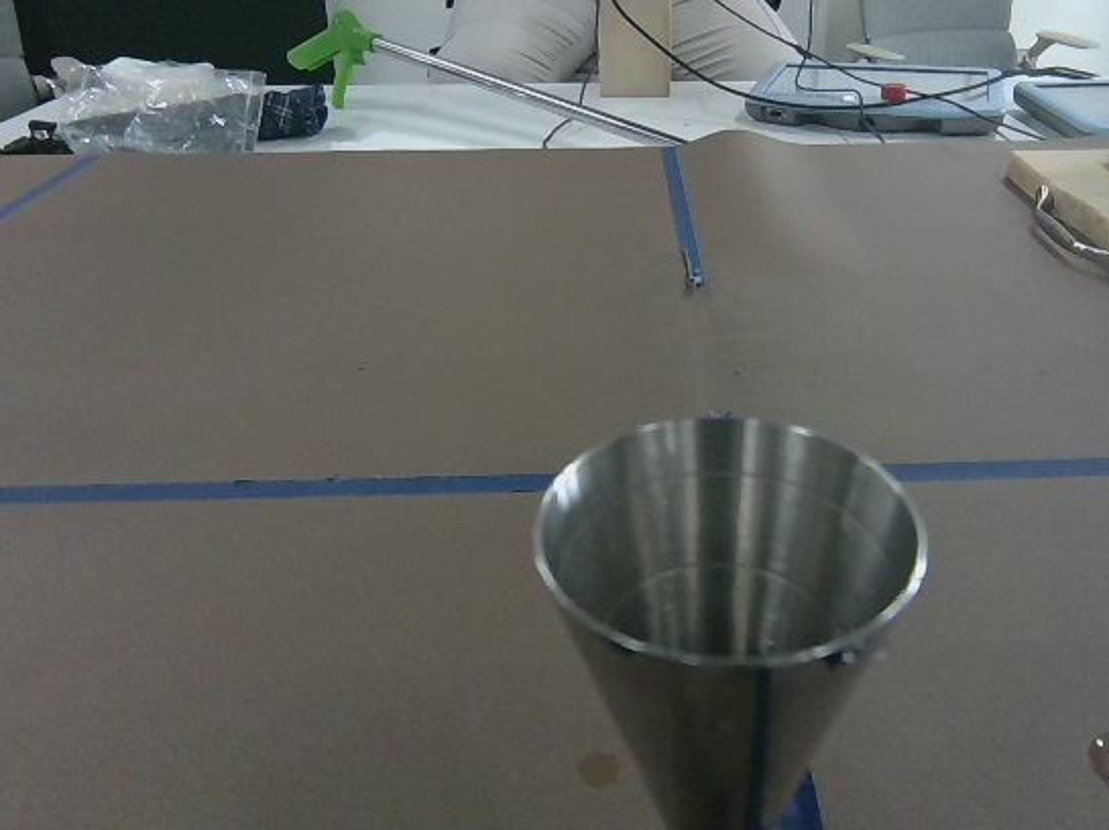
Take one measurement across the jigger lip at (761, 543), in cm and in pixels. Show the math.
Physical size ~ 4.8 cm
Edge pixels: (534, 543), (926, 543)
Apparent size = 926 - 534 = 392 px
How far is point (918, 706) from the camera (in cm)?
23.5
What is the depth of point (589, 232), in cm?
52.3
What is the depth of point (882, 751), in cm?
22.4
